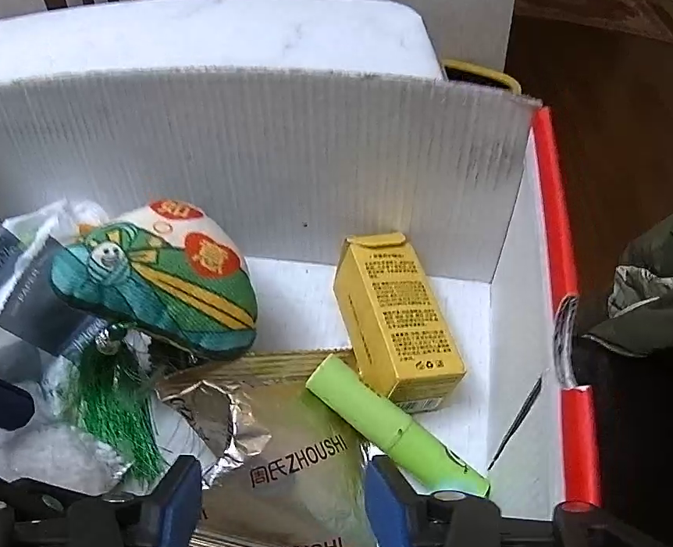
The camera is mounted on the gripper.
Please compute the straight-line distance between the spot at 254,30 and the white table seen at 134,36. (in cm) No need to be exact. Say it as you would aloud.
eleven centimetres

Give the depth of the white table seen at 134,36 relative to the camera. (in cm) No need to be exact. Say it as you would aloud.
forty-eight centimetres

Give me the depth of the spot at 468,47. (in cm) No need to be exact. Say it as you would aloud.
one hundred twenty-eight centimetres

